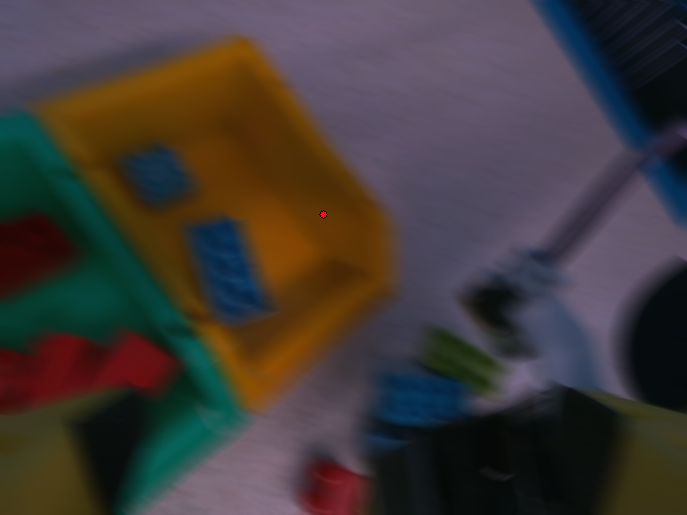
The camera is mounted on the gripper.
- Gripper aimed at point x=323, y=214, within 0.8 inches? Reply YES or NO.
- NO
